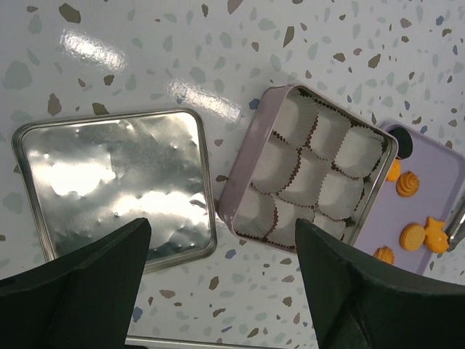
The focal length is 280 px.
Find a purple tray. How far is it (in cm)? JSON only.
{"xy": [438, 166], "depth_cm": 47.1}
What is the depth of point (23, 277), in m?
0.07
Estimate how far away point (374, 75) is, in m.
0.39
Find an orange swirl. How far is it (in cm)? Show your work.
Position in the image: (407, 185)
Edges: (400, 195), (414, 174)
Apparent span = √((414 - 400)² + (195 - 174)²) = 25 px
True span ≈ 3.9 cm
Depth = focal length × true span / apparent span = 280 × 3.9 / 25 = 43.7 cm
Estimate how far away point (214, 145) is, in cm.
33.8
